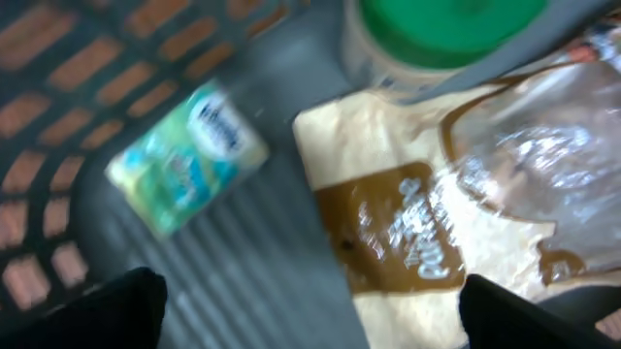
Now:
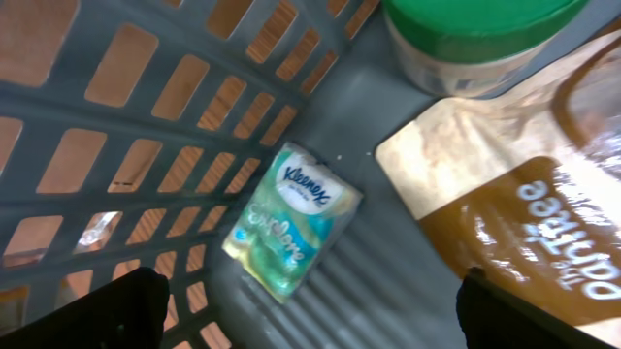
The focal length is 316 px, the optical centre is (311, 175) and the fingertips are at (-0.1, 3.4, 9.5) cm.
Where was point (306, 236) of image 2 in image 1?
[207, 178]
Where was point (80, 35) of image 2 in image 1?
out of view
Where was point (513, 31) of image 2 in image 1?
[440, 51]
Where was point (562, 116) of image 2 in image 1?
[446, 135]
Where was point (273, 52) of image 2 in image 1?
out of view
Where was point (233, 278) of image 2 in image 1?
[107, 205]
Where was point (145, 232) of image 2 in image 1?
[12, 121]
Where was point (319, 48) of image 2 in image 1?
out of view
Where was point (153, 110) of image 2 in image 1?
out of view
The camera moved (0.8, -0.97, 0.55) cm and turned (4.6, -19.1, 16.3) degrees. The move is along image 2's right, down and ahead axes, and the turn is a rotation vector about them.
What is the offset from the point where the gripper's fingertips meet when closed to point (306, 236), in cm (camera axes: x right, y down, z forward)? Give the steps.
Same point in image 1: (207, 178)
Lens distortion: small
With the camera's turn undone = (207, 178) rotated by (-4.6, 19.1, -16.3) degrees = (323, 216)
Shift in y = 216 − 236 = -20 px
Pixels from centre = 216 − 175 = 41 px
Depth = (focal length × move down − pixels from centre × move ahead) / shift = (316 × (-0.97) − 41 × 0.55) / (-20) = (-306.52 − 22.55) / (-20) = -329.07 / (-20) = 16.5 cm
Right of the camera = (x − centre x) × depth / focal length = (306 − 311) × 16.5 / 316 = -0.3 cm
Down from the camera = (y − centre y) × depth / focal length = (236 − 175) × 16.5 / 316 = 3.2 cm
Offset = (right, down, depth) − fingertips = (-0.3, 3.2, 16.5) − (-0.1, 3.4, 9.5) = (-0.2, -0.2, 7.0) cm
Would closing now pinch that exact spot? no
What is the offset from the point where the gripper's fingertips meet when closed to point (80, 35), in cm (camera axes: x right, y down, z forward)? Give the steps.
Same point in image 1: out of view, so can't triangulate
Depth by eye ≈ 7.6 cm
Right of the camera = (x − centre x) × depth / focal length = (80 − 311) × 7.6 / 316 = -5.6 cm
Down from the camera = (y − centre y) × depth / focal length = (35 − 175) × 7.6 / 316 = -3.4 cm
Offset = (right, down, depth) − fingertips = (-5.6, -3.4, 7.6) − (-0.1, 3.4, 9.5) = (-5.5, -6.8, -1.9) cm
Would closing now pinch that exact spot? no
